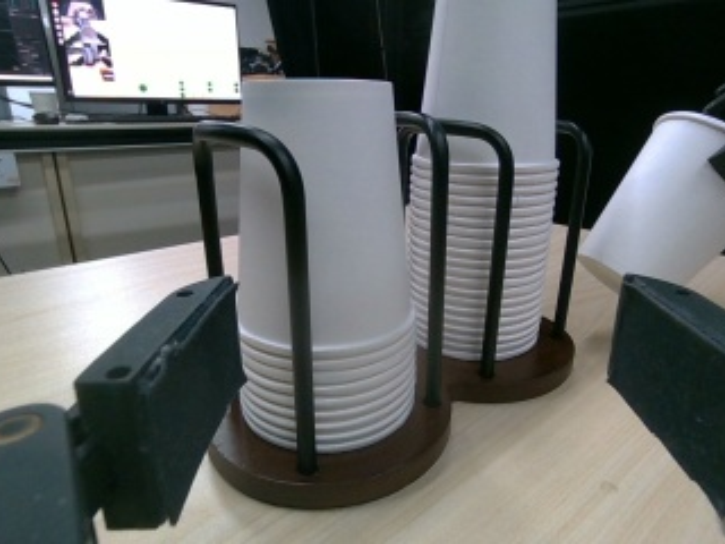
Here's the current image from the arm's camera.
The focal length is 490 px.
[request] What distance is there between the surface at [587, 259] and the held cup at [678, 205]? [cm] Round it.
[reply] 6 centimetres
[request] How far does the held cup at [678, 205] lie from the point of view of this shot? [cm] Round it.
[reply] 25 centimetres
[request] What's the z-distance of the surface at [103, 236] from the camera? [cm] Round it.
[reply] 156 centimetres
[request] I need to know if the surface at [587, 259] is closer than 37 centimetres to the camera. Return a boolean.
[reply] true
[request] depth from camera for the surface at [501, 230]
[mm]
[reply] 212 millimetres
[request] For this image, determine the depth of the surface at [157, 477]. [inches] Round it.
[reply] 3 inches
